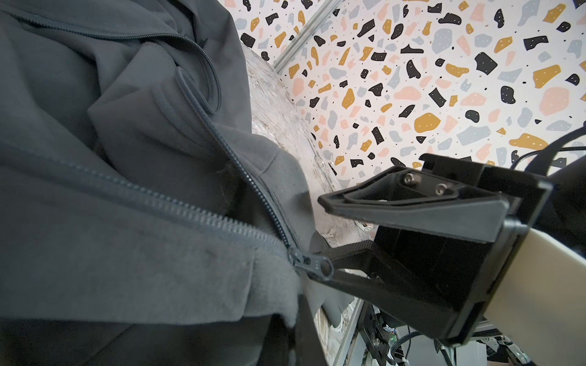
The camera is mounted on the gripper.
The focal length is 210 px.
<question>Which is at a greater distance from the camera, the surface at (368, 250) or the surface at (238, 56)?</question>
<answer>surface at (238, 56)</answer>
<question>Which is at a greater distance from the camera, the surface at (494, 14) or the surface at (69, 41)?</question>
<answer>surface at (494, 14)</answer>
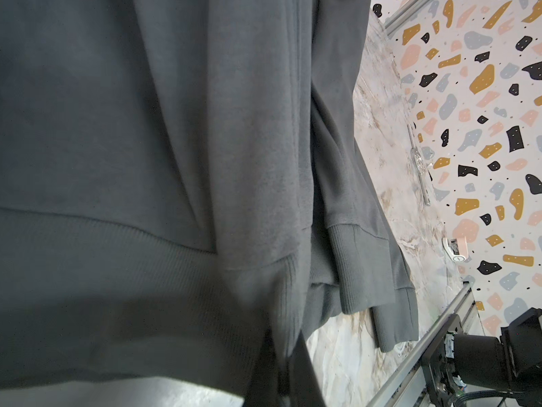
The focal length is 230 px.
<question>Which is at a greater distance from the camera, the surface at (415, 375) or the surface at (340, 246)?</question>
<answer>surface at (415, 375)</answer>
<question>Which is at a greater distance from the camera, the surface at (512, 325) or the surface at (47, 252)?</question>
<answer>surface at (512, 325)</answer>
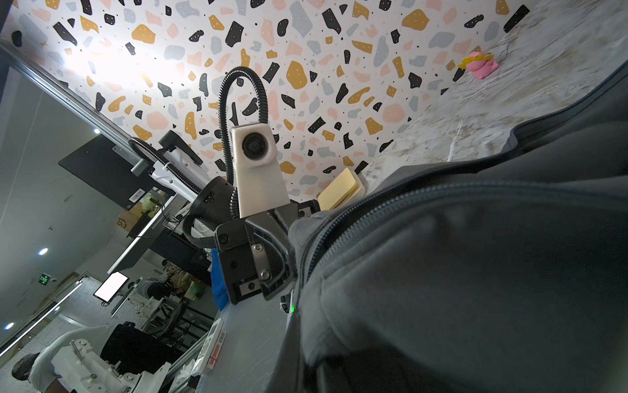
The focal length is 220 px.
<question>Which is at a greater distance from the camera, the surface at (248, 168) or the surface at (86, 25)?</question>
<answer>surface at (86, 25)</answer>
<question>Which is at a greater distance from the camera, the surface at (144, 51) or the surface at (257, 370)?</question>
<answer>surface at (144, 51)</answer>
